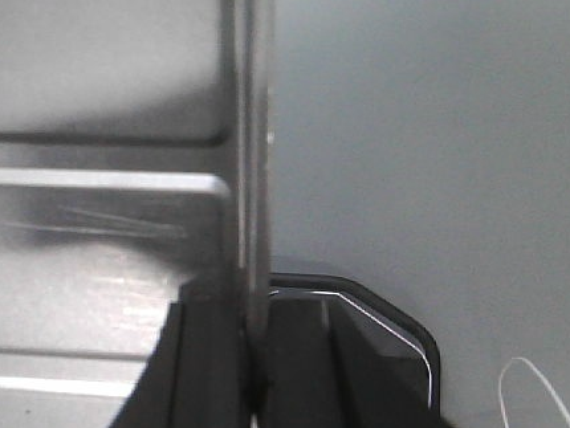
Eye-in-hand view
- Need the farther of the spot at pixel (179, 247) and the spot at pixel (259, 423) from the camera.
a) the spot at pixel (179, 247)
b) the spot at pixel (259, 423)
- a
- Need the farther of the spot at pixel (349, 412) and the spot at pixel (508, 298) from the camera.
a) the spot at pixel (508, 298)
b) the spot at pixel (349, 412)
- a
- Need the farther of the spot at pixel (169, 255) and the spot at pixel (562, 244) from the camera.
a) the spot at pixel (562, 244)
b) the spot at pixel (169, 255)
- a
